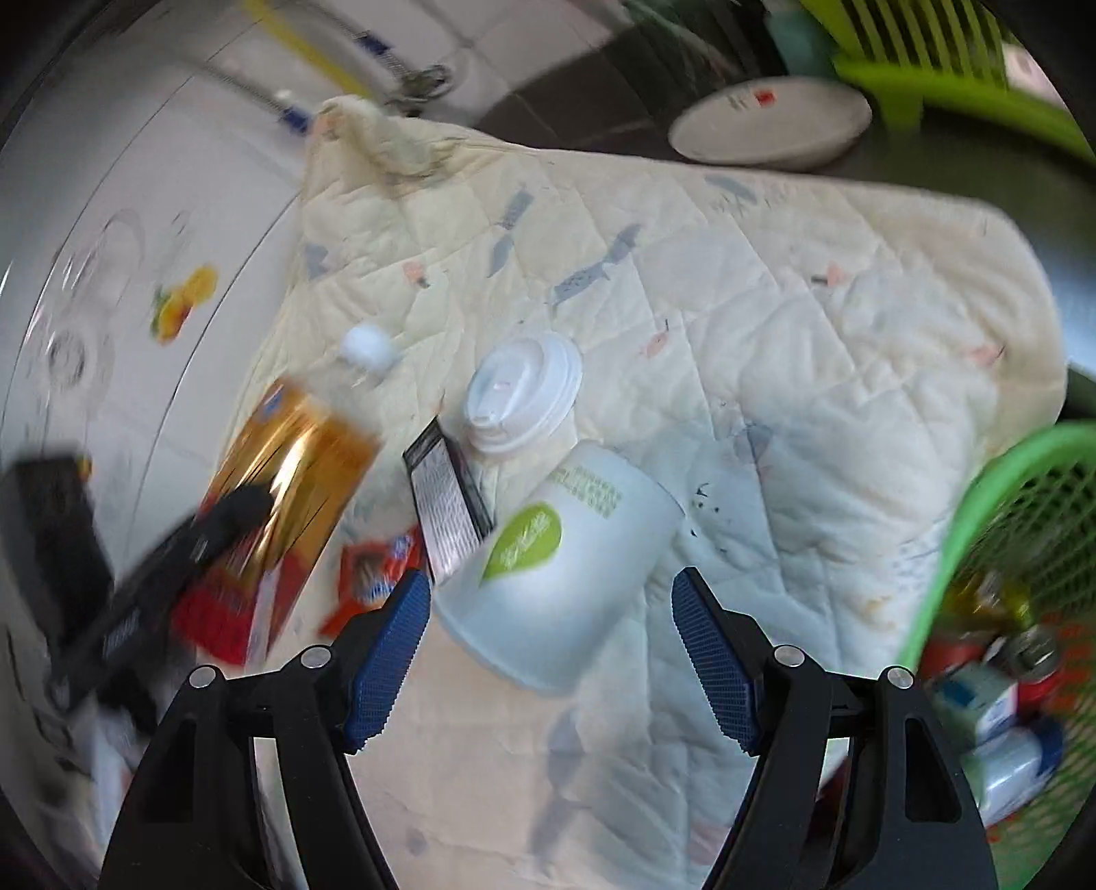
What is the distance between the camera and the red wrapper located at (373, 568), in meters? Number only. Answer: 0.289
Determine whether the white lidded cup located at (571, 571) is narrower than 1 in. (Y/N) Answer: N
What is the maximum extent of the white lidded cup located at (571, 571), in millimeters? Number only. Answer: 84
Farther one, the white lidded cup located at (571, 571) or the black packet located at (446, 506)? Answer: black packet
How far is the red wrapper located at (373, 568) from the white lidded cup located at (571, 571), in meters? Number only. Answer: 0.208
